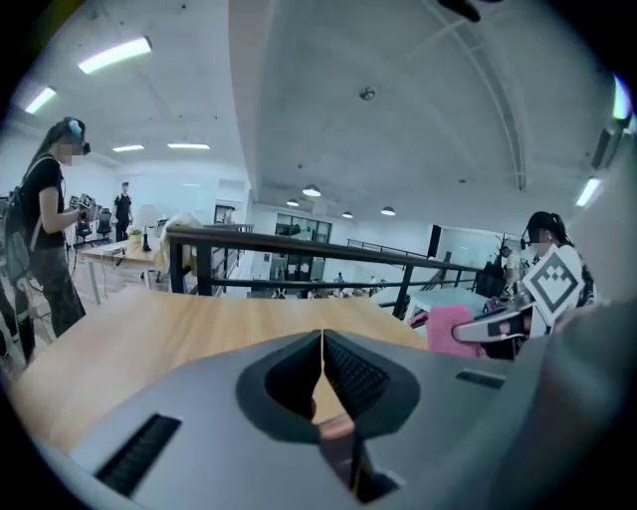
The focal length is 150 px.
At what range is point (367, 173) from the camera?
13.807ft

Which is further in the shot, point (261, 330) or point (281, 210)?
point (281, 210)

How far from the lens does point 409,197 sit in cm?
475.8

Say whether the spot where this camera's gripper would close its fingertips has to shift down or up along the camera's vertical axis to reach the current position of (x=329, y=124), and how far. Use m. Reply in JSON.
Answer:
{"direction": "up", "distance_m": 2.858}

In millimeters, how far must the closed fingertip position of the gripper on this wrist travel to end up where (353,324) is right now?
505

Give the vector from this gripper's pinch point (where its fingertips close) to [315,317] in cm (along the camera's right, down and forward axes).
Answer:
(-1.3, 18.6, 45.0)

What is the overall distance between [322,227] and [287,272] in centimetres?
269.3

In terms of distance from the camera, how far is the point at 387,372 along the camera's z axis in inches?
2.08

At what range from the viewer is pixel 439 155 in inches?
99.18

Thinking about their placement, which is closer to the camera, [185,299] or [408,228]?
[185,299]

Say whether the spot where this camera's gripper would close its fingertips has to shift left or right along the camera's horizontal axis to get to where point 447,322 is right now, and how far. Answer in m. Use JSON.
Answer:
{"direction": "right", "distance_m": 0.197}

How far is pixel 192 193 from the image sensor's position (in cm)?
393.6

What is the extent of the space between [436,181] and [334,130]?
3295 mm

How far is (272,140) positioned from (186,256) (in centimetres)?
397.6

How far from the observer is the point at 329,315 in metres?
0.59

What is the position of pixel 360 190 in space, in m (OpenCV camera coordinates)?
(1.730, -2.544, 5.434)

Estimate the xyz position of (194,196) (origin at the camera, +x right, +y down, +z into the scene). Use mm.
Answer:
(-4039, -1970, 3981)

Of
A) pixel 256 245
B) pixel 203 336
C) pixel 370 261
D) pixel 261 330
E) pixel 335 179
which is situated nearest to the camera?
pixel 203 336

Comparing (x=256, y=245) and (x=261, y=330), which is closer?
(x=261, y=330)

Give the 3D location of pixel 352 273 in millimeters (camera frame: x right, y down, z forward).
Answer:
(1592, 765, 6397)

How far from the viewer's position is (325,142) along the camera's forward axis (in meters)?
3.20

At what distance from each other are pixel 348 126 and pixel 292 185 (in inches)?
139.43

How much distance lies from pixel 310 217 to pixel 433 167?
5.04 metres

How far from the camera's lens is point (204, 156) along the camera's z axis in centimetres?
365.9

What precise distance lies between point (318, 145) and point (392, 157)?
194.5 cm

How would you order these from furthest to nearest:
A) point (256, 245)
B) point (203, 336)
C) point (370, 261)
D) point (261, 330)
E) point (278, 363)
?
point (370, 261)
point (256, 245)
point (261, 330)
point (203, 336)
point (278, 363)

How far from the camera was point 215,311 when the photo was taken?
1.493 feet
